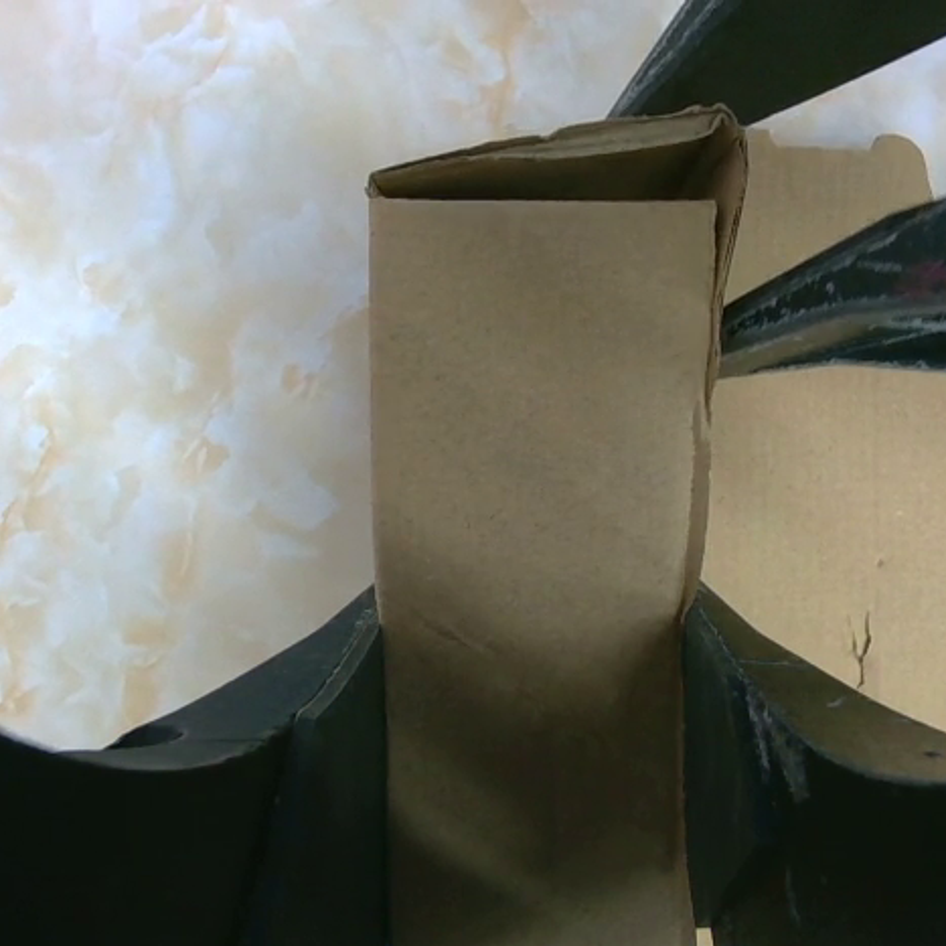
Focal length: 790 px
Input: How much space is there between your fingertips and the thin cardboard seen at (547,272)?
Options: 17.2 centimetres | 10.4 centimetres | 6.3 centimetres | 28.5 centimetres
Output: 6.3 centimetres
